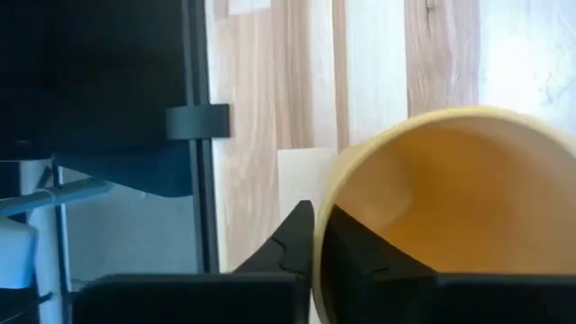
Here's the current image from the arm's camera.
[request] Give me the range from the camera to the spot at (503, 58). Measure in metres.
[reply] 0.148 metres
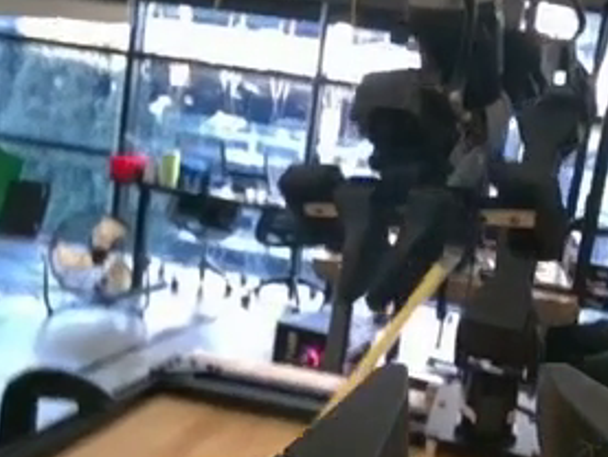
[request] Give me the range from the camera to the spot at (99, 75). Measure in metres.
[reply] 4.865 metres
